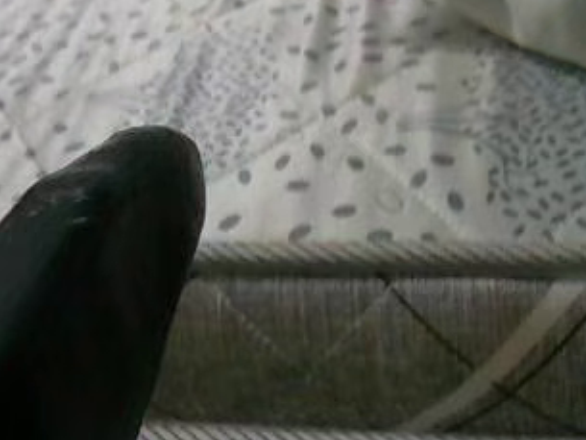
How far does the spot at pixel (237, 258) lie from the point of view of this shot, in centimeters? 27.4 cm
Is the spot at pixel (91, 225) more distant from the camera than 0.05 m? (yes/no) yes
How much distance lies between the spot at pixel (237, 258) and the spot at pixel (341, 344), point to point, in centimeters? 4.5 cm
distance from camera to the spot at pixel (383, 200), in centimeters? 27.4 cm
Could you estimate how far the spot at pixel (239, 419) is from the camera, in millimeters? 303 mm
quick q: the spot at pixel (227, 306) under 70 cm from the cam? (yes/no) yes
